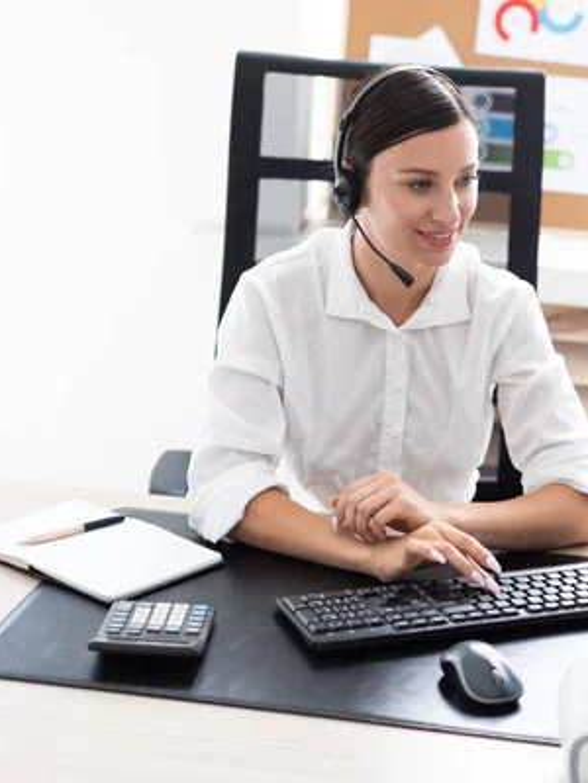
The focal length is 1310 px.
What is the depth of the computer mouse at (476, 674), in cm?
112.6
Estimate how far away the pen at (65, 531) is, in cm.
140.4
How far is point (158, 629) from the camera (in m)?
1.166
